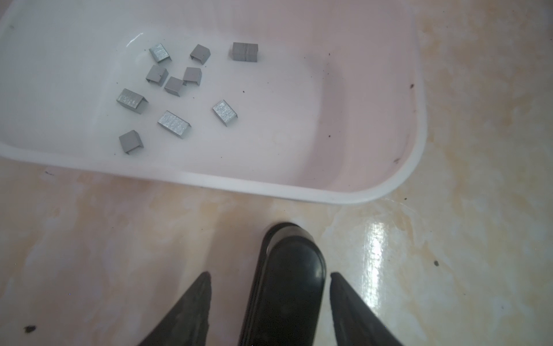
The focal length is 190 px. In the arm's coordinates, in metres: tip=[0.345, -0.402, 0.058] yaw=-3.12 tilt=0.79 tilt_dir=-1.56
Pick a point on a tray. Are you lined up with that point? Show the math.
Tray: at (389, 186)
Where the gripper would land if it went straight down: (267, 284)
Gap right in the image: about 0.058 m
Gap up in the image: about 0.041 m
Image right, in the arm's axes = (cos(yaw), sin(yaw)) = (cos(-3.12), sin(-3.12)) = (-1.000, -0.022)
Image up, in the arm's axes = (-sin(yaw), cos(yaw)) = (0.022, -1.000)
Move = gap right * image right + gap up * image up = 0.058 * (-1.000, -0.022) + 0.041 * (0.022, -1.000) = (-0.057, -0.042) m
Target = tip + move = (0.345, -0.402) + (-0.057, -0.042) = (0.288, -0.444) m
Distance to move = sqrt((-0.057)^2 + (-0.042)^2) = 0.071 m
Lined up (within 0.02 m)? 0.071 >= 0.02, so no
